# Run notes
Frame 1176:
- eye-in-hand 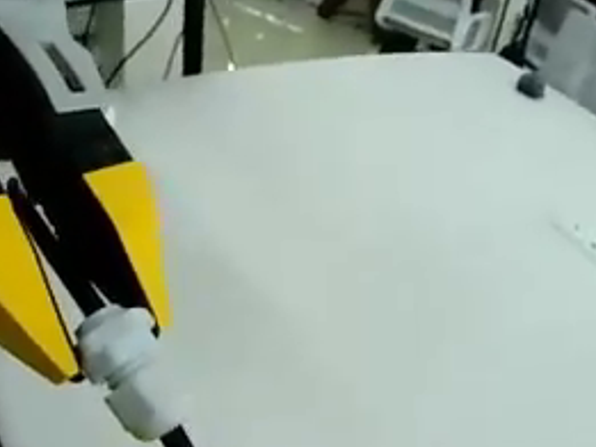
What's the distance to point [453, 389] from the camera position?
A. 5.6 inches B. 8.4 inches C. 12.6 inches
C
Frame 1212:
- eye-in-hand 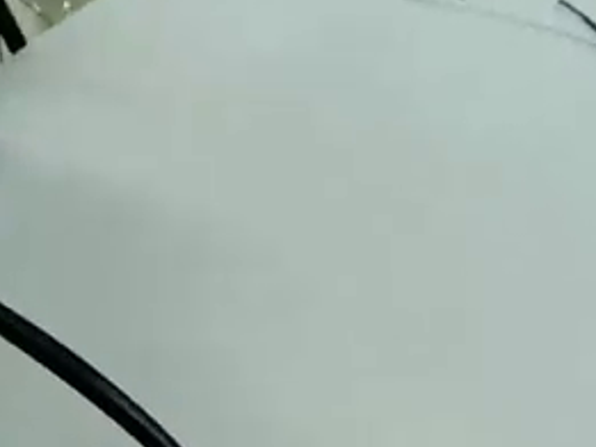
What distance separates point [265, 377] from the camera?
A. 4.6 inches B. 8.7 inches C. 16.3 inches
B
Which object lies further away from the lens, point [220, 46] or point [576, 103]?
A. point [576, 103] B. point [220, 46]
B
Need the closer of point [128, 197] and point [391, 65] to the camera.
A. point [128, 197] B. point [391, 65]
A
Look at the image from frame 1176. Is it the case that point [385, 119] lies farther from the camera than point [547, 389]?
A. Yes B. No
A
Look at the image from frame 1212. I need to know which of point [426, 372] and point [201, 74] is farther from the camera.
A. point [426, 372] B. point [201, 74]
B
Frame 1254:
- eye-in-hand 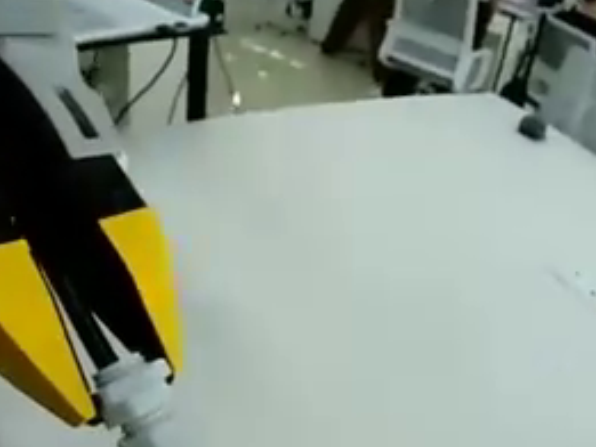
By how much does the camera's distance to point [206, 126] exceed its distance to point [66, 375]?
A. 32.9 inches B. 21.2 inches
B
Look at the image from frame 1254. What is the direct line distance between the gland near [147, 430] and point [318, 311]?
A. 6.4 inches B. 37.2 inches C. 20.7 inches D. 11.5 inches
D
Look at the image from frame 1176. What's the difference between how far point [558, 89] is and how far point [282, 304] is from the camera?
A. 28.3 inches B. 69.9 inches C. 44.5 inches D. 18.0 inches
A
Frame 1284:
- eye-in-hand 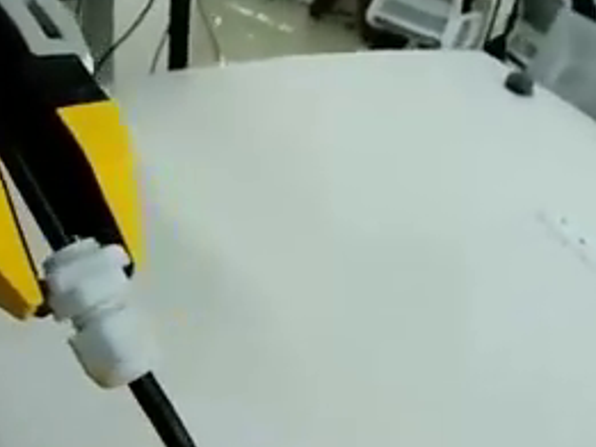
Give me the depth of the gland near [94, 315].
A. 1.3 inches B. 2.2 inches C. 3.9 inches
C
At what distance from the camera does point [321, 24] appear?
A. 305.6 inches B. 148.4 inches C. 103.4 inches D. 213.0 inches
B
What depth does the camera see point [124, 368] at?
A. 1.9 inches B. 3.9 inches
B
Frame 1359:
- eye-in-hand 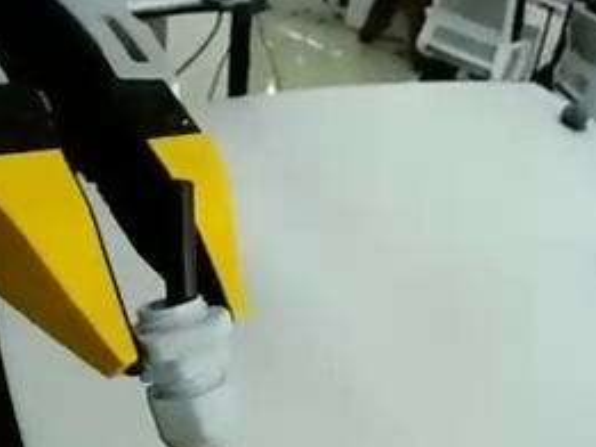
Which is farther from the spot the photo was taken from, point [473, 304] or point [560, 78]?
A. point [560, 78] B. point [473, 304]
A
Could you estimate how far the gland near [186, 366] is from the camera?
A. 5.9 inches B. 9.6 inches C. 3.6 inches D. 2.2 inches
C
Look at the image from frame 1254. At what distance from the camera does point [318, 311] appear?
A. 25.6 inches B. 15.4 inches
B
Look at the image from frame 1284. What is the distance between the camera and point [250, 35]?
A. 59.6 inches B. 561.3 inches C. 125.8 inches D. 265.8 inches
C
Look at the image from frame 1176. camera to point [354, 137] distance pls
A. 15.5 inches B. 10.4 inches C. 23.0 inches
C
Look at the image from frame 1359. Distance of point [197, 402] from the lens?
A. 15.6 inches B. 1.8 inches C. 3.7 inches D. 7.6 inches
C
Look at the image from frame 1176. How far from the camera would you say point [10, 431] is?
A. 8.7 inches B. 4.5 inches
A
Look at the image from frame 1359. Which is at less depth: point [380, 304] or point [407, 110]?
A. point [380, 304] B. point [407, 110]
A
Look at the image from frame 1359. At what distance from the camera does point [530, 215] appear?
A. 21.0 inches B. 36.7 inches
A
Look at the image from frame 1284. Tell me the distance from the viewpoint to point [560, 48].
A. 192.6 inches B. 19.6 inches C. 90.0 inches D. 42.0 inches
D
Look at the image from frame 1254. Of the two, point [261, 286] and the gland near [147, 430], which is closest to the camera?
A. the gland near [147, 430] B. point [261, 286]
A
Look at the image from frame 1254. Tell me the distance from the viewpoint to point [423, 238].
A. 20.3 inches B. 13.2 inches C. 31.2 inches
A
